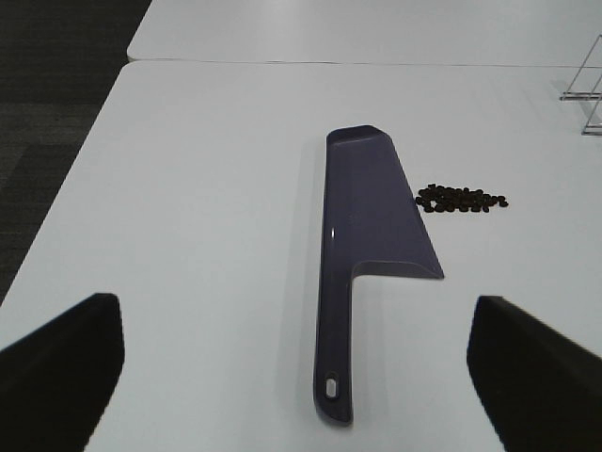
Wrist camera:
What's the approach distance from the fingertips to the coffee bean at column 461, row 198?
14.6 inches
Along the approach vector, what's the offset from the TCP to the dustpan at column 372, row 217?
13.4 inches
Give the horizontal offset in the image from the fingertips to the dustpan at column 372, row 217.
3.1 inches right
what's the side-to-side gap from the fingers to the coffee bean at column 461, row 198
7.1 inches right
